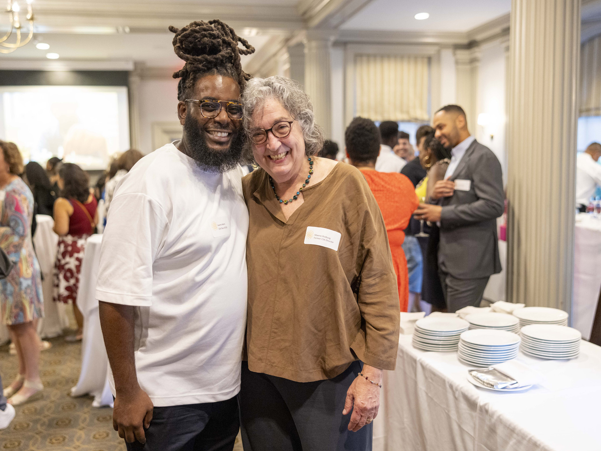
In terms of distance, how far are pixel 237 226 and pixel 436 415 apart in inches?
34.7

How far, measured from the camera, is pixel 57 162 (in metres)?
6.34

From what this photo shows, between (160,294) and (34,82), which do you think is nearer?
(160,294)

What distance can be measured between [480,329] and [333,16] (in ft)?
17.1

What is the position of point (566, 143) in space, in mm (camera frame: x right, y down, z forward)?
(1280, -393, 2457)

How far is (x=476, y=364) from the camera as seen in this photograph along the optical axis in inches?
61.7

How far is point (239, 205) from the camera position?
1361 millimetres

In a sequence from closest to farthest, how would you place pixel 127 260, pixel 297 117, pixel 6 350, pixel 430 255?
pixel 127 260 → pixel 297 117 → pixel 430 255 → pixel 6 350

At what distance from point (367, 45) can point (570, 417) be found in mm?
7492

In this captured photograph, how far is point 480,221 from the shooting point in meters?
2.75

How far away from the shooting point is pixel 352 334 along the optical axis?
131 cm

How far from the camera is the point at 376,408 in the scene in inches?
50.4

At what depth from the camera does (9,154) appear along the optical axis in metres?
3.02

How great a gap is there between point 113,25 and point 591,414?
648 centimetres

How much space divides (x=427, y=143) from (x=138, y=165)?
7.78 ft

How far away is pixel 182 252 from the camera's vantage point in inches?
46.9

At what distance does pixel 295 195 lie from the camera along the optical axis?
134 cm

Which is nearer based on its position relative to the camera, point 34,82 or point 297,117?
point 297,117

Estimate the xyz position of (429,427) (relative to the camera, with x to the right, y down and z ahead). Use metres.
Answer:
(0.42, 0.65, 1.63)

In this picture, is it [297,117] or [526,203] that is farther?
[526,203]

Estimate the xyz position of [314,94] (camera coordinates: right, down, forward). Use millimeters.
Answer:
(188, -1781, 6793)

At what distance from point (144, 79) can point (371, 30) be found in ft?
16.9

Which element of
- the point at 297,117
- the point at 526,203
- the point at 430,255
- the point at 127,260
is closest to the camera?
the point at 127,260
